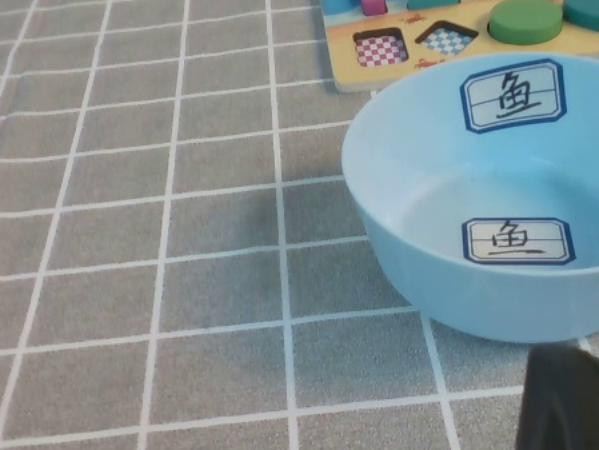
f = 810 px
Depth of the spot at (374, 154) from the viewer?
~33.6 cm
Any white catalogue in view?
No
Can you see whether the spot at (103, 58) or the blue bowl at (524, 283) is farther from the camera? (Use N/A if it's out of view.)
The spot at (103, 58)
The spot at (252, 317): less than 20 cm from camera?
No
